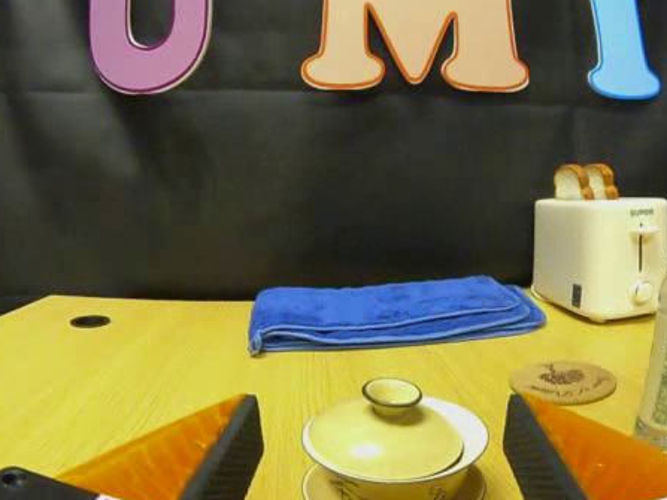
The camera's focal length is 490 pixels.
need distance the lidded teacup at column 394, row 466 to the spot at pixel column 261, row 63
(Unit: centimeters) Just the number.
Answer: 61.7
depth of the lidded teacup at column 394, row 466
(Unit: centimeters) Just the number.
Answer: 17.0
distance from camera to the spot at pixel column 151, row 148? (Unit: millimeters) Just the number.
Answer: 658
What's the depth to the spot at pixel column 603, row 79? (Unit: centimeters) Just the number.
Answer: 62.1
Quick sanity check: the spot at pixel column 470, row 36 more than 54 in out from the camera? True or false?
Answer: false
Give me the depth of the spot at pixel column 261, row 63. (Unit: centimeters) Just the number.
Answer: 62.6
